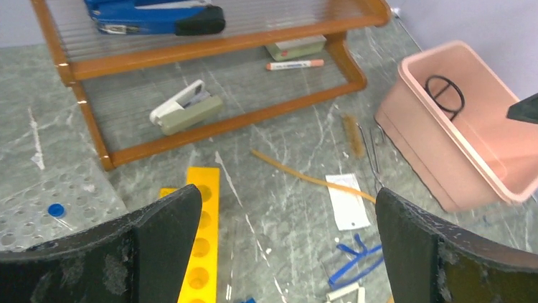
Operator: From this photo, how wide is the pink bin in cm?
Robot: 27.8cm
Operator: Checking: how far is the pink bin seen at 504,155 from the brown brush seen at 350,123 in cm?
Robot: 32.5cm
